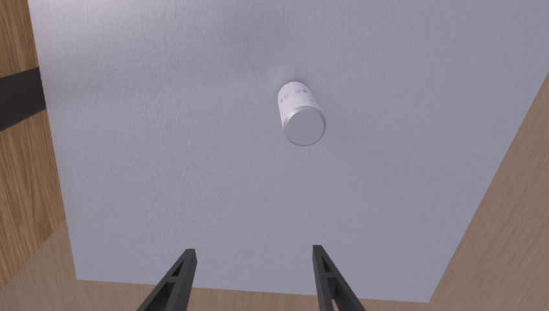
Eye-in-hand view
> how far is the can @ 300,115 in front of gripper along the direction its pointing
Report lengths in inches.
9.6 in.
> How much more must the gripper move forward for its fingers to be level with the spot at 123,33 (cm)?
37.3 cm in the pointing direction.
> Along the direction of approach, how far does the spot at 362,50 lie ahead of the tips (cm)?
I'd say 38.3 cm.
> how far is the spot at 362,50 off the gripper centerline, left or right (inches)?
5.8 in to the right, approximately.
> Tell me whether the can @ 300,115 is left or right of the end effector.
Right, no doubt.
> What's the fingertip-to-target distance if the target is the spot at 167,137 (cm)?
approx 41.9 cm
